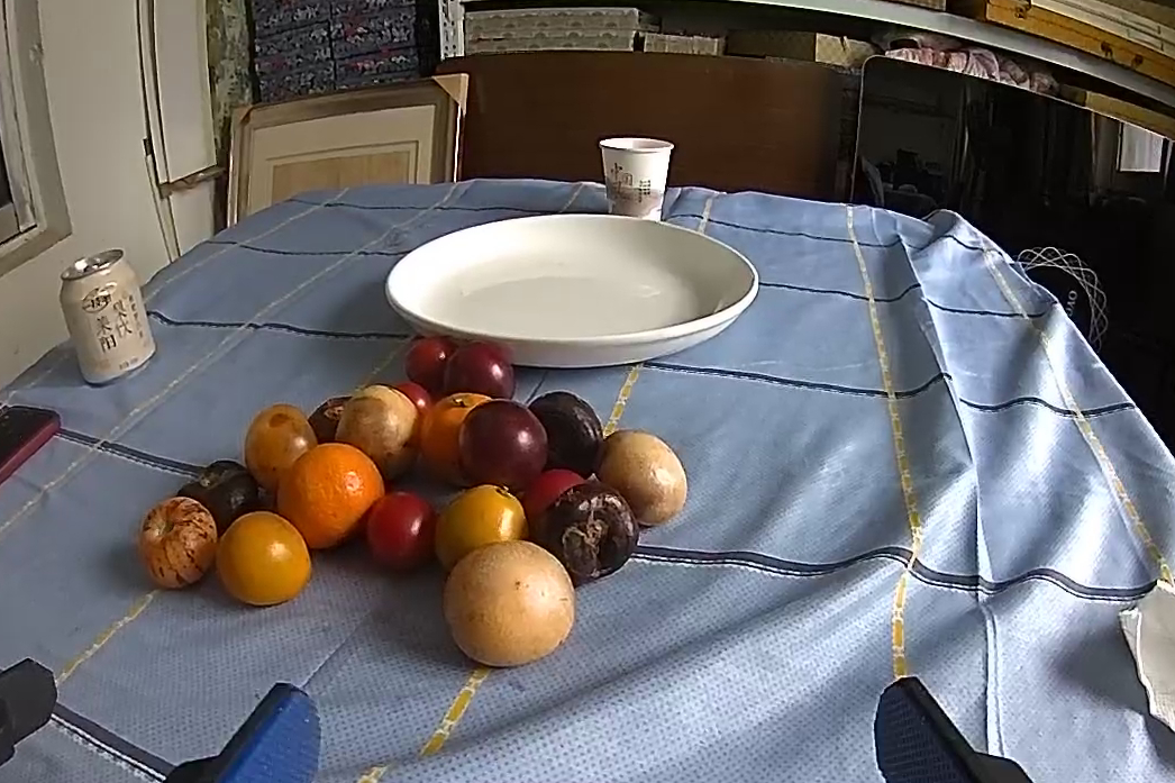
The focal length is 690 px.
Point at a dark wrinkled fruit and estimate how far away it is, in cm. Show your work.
Pixel: (586, 525)
Opposite edges: (560, 496), (621, 565)
Apparent size = √((621 - 560)² + (565 - 496)²) = 92 px
Actual size ≈ 3.6 cm
Depth = focal length · actual size / apparent size = 690 · 3.6 / 92 = 27.0 cm
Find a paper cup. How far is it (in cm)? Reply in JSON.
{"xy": [637, 165], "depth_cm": 61.9}
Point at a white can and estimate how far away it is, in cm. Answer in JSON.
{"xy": [100, 292], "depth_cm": 38.5}
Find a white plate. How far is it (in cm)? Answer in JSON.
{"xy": [562, 287], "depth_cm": 51.1}
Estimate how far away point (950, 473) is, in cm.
31.7
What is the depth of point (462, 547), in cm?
25.9
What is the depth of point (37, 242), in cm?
105.3
